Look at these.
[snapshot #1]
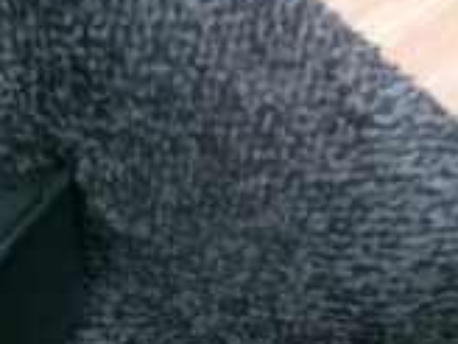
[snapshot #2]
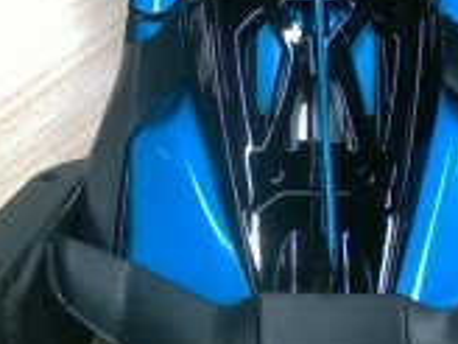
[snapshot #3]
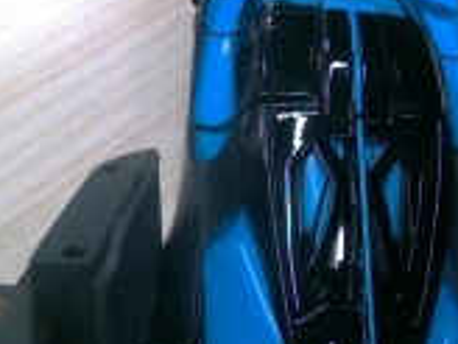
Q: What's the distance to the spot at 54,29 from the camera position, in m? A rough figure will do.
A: 0.17m
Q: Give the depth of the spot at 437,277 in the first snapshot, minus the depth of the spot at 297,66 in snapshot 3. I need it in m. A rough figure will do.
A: -0.03m
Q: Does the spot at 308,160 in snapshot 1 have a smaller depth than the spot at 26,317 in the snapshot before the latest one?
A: no
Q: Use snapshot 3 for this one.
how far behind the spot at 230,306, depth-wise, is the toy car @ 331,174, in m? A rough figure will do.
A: 0.02m
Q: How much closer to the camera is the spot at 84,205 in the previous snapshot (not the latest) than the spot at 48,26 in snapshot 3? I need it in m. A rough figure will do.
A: 0.09m
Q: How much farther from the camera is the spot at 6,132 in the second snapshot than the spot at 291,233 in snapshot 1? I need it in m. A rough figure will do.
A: 0.03m
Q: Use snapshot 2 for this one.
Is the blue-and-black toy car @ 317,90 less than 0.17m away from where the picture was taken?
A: yes
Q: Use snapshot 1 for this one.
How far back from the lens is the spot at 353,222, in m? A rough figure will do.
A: 0.09m
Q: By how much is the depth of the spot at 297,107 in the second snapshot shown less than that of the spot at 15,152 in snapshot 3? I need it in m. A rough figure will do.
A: 0.07m
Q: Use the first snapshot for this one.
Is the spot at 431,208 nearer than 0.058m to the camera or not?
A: no
